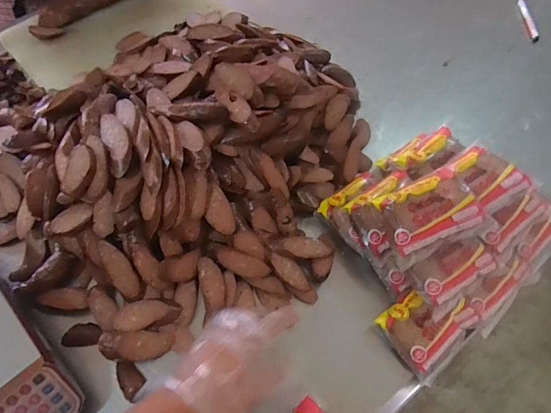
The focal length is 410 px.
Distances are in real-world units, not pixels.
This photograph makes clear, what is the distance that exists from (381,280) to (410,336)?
96 millimetres

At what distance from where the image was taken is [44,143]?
0.619 m

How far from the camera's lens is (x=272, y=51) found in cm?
78.1

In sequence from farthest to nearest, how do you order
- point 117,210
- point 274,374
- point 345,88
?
point 345,88, point 117,210, point 274,374

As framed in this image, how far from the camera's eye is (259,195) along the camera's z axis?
654 millimetres

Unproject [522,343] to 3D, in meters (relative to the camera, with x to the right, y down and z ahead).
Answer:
(0.817, 0.464, 1.456)

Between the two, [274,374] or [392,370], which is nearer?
[274,374]

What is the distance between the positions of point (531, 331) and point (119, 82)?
1.510m

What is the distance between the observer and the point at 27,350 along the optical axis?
0.465m

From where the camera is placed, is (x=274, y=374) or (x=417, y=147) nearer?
(x=274, y=374)

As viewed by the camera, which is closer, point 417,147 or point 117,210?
point 117,210

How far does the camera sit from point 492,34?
0.998 m

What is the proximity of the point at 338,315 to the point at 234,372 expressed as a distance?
0.773 feet

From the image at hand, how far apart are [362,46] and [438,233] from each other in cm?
52.5

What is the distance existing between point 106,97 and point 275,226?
34.7 cm

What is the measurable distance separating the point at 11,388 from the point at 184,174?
361 millimetres

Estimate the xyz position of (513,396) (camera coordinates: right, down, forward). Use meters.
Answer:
(0.753, 0.613, 1.381)

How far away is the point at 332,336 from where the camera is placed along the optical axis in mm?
617

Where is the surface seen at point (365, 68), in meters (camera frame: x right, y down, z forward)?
(0.189, -0.297, 0.920)

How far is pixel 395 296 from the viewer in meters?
0.660

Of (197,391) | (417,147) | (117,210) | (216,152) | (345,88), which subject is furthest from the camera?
(345,88)

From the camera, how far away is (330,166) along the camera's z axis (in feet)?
2.536

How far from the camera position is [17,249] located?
64.3 centimetres
